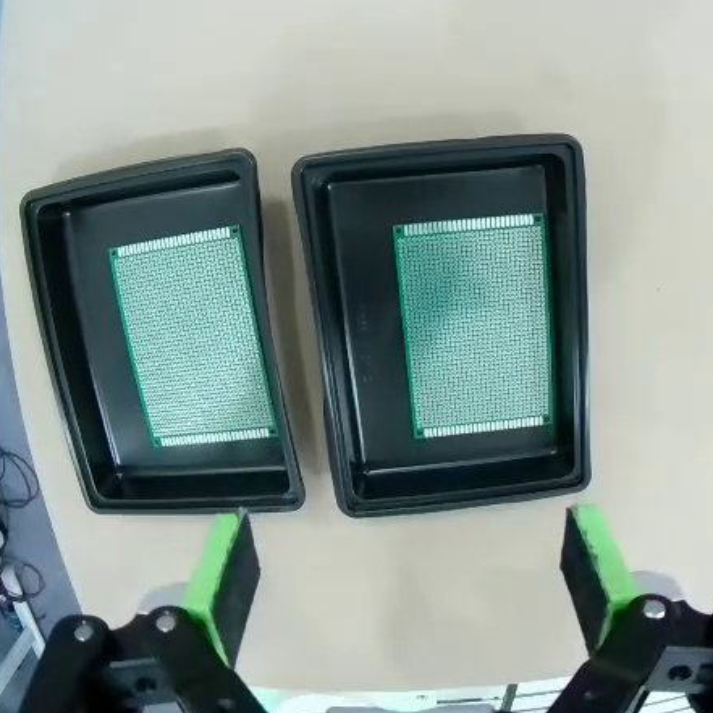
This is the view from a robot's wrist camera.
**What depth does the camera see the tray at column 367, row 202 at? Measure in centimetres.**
29.4 cm

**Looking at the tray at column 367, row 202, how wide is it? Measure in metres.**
0.134 m

